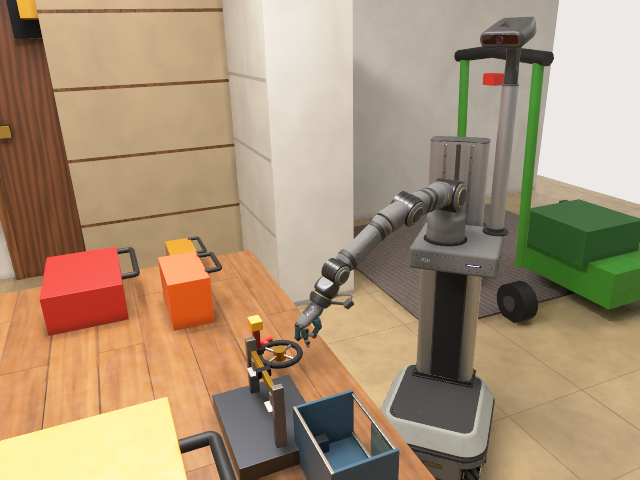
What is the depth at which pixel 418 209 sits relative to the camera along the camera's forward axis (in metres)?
1.55

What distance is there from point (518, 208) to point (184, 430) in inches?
180.99

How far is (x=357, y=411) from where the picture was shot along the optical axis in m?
1.27

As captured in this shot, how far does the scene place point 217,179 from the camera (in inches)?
151.08

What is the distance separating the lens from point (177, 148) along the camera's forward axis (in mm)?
3654

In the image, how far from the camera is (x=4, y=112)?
3.52 metres

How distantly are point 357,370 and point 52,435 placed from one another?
1948 millimetres

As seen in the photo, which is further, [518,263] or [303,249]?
[303,249]

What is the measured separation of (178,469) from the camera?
0.85 m

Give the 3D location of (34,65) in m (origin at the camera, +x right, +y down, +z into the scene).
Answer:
(-1.913, -1.169, 3.504)

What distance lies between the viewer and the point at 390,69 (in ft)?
15.07

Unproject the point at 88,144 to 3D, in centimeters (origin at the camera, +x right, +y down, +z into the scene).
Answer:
(-151.6, -62.5, 342.4)

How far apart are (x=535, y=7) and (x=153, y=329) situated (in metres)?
4.88

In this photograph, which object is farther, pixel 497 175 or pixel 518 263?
pixel 518 263

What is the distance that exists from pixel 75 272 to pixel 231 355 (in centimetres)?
66.6

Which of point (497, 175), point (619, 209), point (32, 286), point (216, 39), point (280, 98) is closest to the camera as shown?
point (497, 175)

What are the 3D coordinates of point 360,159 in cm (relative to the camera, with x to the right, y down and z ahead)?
(36.9, -73.4, 476.9)

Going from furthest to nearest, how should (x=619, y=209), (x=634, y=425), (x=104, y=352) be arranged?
(x=619, y=209) → (x=634, y=425) → (x=104, y=352)

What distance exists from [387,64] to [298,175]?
1.99m

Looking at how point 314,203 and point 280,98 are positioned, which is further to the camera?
point 314,203

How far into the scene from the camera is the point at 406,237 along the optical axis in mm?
4448

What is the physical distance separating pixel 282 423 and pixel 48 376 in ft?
2.47

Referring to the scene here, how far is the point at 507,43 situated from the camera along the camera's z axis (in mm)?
1581
